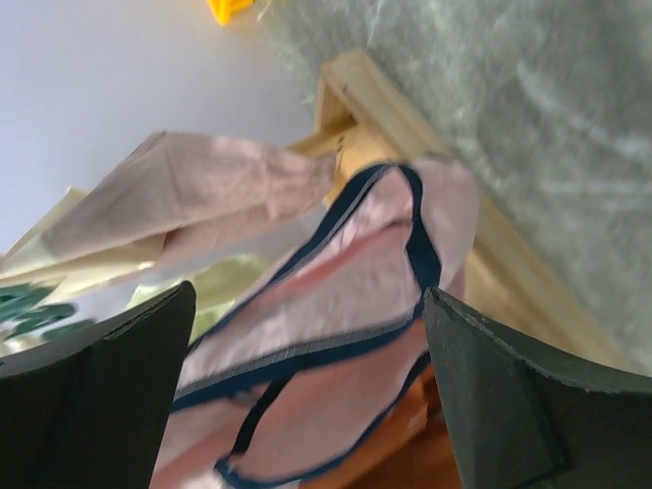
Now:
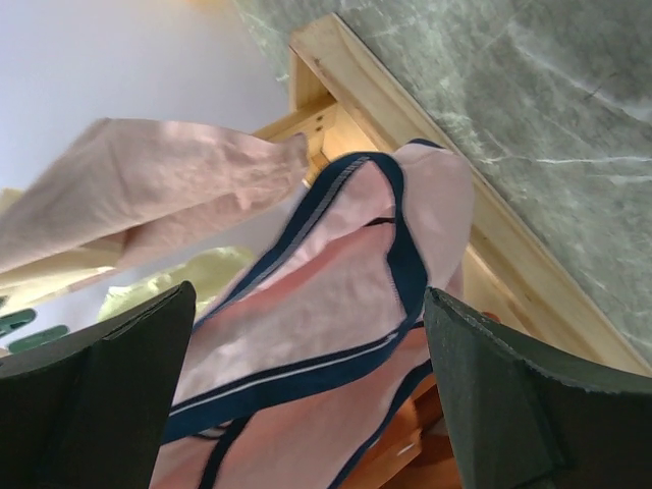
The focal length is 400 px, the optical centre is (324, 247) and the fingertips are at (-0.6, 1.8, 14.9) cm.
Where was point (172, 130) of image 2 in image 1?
[222, 144]
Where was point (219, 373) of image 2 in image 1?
[264, 343]
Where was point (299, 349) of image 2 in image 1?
[330, 325]
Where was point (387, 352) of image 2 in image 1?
[404, 332]
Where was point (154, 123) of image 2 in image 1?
[207, 137]
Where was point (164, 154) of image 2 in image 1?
[214, 165]
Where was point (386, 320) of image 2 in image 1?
[405, 302]
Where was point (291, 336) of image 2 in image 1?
[324, 314]
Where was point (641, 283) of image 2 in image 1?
[630, 299]
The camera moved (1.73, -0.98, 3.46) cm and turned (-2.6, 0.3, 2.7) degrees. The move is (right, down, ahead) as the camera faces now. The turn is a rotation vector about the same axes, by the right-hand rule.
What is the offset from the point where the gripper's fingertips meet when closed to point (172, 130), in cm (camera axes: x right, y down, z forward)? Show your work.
Same point in image 1: (222, 144)
Lens distortion: small
Without the rotation = (222, 144) rotated by (2.6, -0.3, -2.7) degrees = (213, 129)
Disparity in x = 213 - 172 = 41 px
Pixels from centre = 213 - 324 = -111 px
Depth = (focal length * move right - pixels from centre * move ahead) / disparity = (400 * 1.73 - (-111) * 3.46) / 41 = (692 - (-384.06)) / 41 = 1076.06 / 41 = 26.2 cm
Right of the camera = (x - centre x) * depth / focal length = (172 - 324) * 26.2 / 400 = -10.0 cm
Down from the camera = (y - centre y) * depth / focal length = (130 - 247) * 26.2 / 400 = -7.7 cm
Offset = (right, down, depth) - fingertips = (-10.0, -7.7, 26.2) - (-0.6, 1.8, 14.9) = (-9.4, -9.5, 11.3) cm
Would the fingertips close on that exact spot? no
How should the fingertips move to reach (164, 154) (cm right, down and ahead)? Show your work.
Same point in image 1: (214, 165)
Lens distortion: small
Without the rotation = (214, 165) rotated by (2.6, -0.3, -2.7) degrees = (206, 151)
Disparity in x = 206 - 164 = 42 px
Pixels from centre = 206 - 324 = -118 px
Depth = (focal length * move right - pixels from centre * move ahead) / disparity = (400 * 1.73 - (-118) * 3.46) / 42 = (692 - (-408.28)) / 42 = 1100.28 / 42 = 26.2 cm
Right of the camera = (x - centre x) * depth / focal length = (164 - 324) * 26.2 / 400 = -10.5 cm
Down from the camera = (y - centre y) * depth / focal length = (154 - 247) * 26.2 / 400 = -6.1 cm
Offset = (right, down, depth) - fingertips = (-10.5, -6.1, 26.2) - (-0.6, 1.8, 14.9) = (-9.9, -7.9, 11.3) cm
Would the fingertips close on that exact spot? no
